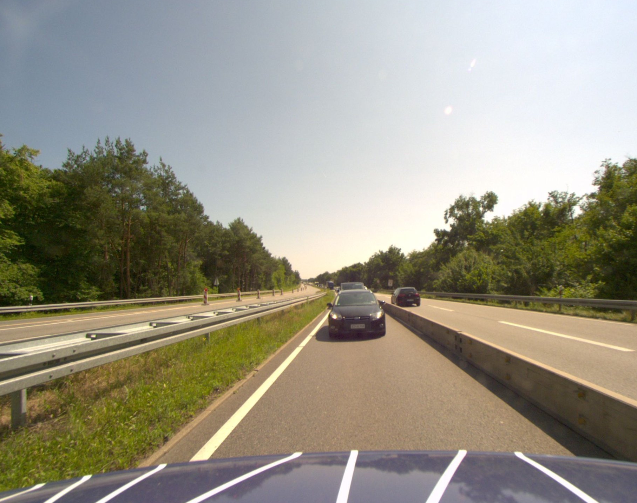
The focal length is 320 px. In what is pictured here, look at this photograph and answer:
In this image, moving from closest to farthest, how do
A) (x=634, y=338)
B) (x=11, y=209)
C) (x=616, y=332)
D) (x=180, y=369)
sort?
(x=180, y=369), (x=634, y=338), (x=616, y=332), (x=11, y=209)

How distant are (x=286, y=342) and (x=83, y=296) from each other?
93.0 ft

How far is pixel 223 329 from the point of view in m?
7.19

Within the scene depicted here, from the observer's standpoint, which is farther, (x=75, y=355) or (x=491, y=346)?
(x=491, y=346)

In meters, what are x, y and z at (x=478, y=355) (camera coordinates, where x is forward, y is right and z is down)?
(5.19, 2.85, 1.84)

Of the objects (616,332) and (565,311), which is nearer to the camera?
(616,332)

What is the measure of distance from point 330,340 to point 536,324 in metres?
8.30

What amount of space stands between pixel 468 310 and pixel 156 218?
1230 inches

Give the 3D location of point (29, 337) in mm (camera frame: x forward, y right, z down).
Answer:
(10911, -8953, 2777)

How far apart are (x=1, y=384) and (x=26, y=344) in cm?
834

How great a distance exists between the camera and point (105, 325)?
1388 cm

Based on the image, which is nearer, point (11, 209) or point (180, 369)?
point (180, 369)

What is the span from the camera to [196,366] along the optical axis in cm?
555

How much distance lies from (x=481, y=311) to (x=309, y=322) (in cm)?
1043

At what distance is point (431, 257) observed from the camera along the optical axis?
7725 cm

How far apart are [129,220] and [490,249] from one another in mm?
44164

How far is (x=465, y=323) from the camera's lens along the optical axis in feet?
41.2

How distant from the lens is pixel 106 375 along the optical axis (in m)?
3.86

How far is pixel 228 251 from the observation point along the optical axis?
192 ft

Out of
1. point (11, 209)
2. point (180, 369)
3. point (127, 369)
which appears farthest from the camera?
point (11, 209)

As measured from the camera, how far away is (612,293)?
44.5 feet

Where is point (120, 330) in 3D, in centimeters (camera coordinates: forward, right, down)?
(1195, -689, 285)

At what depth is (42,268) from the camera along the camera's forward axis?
96.5 feet
